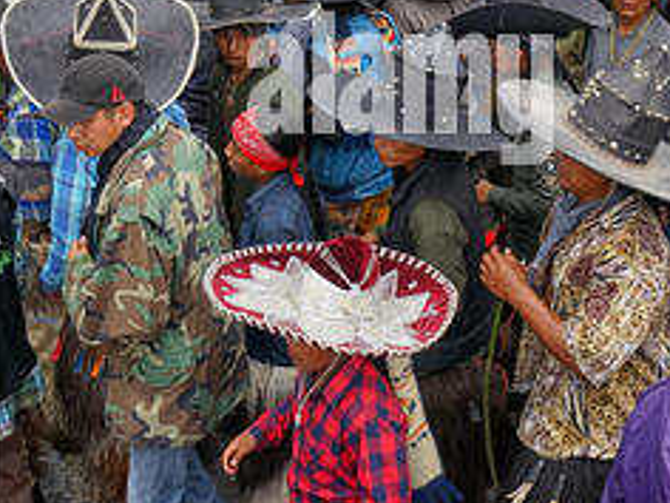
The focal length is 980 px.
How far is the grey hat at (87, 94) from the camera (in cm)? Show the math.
Edges: (41, 112), (141, 77)
Actual span ≈ 34.9 cm
Span in the image = √((141 - 41)² + (112 - 77)²) = 106 px
Distance from the camera = focal length × actual span / span in the image = 980 × 34.9 / 106 = 322.7 cm
